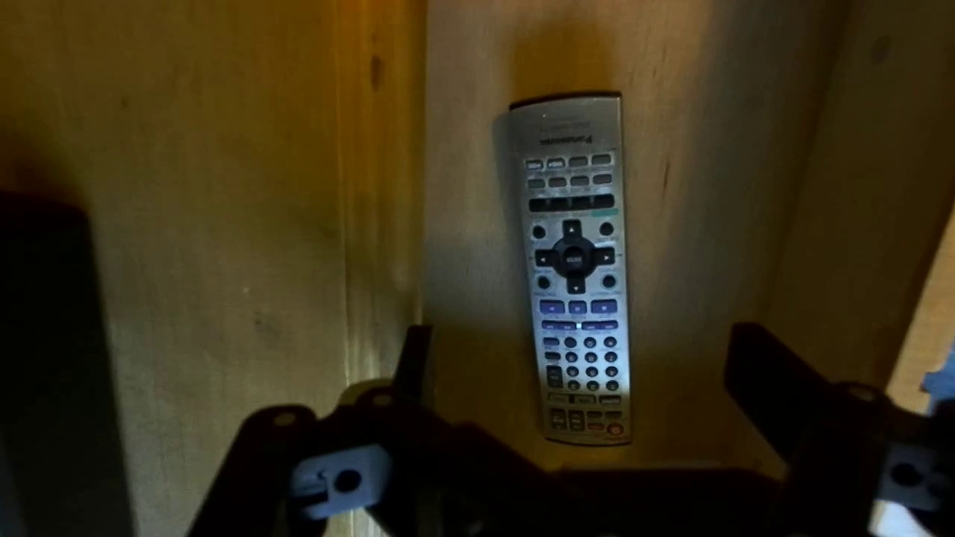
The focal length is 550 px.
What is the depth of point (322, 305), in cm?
15.2
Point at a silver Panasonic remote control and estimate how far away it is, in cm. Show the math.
Location: (579, 297)
Edge pixels: (526, 272), (626, 269)
Size in the image = √((626 - 526)² + (272 - 269)²) = 100 px
Physical size ≈ 4.9 cm
Depth = focal length · physical size / size in the image = 550 · 4.9 / 100 = 26.9 cm
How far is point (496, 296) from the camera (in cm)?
31.0
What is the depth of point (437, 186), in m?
0.297
